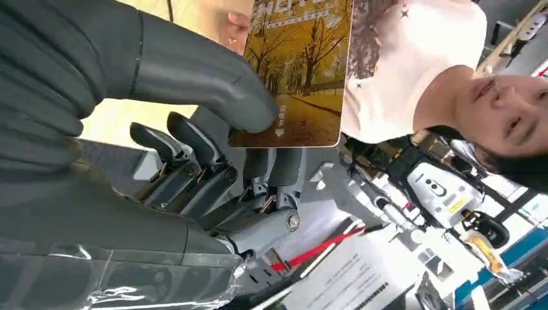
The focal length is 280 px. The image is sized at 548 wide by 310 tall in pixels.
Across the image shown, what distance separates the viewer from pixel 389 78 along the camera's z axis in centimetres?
62.8

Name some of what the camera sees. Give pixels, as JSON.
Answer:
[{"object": "card", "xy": [300, 72]}]

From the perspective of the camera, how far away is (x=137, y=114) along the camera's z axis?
504mm

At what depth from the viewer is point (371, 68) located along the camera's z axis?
0.636m

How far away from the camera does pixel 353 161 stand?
2080 mm

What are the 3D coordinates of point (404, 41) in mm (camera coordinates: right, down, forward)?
(286, -253, 607)

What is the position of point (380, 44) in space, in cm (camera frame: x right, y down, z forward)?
(23.7, -25.1, 62.2)

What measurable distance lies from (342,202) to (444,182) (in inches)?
76.53

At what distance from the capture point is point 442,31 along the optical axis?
0.592 m

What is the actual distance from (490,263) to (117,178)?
6.862 ft

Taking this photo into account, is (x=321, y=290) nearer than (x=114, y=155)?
No

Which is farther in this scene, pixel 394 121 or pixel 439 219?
pixel 439 219

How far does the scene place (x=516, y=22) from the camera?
1.961 m

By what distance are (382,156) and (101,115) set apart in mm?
1752

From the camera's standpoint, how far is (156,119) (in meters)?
0.539

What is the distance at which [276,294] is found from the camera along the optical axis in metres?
1.136

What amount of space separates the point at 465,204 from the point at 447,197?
9.8 centimetres

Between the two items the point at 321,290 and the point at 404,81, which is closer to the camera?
the point at 404,81
